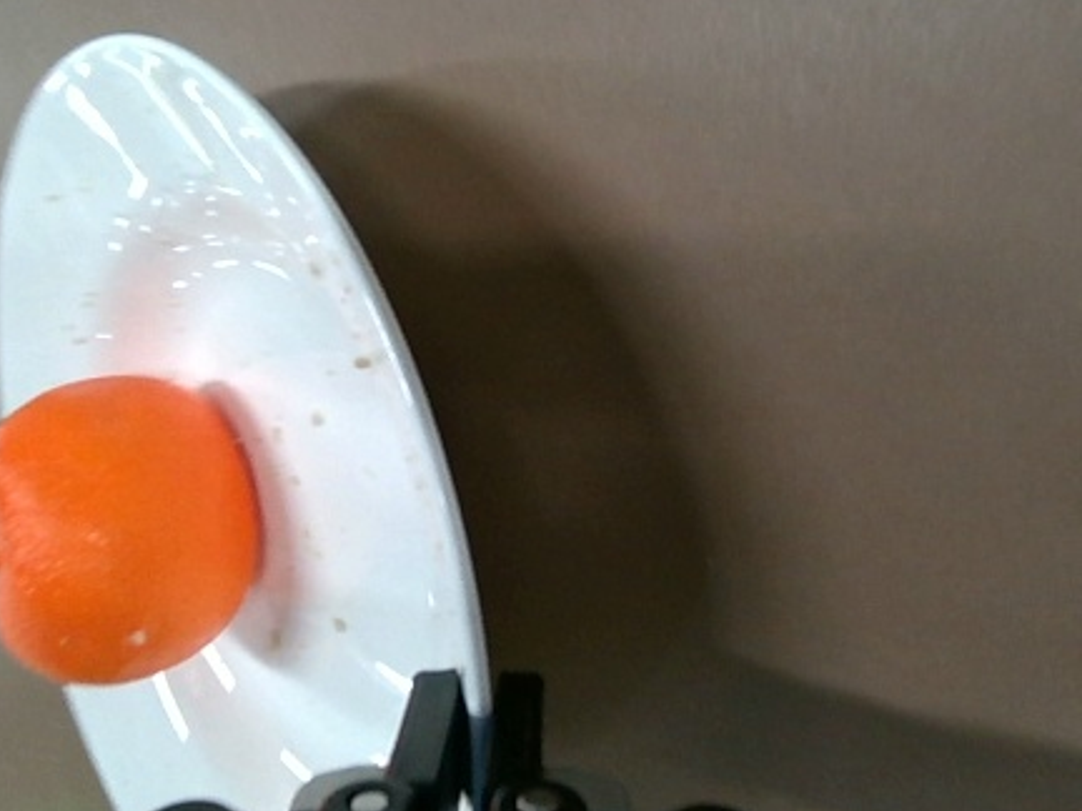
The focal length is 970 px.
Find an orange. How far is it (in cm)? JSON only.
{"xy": [116, 526], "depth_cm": 21.6}
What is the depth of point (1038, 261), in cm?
13.7
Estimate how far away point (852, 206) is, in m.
0.15
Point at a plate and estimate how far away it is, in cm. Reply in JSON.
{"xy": [176, 246], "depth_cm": 23.2}
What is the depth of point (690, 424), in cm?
17.7
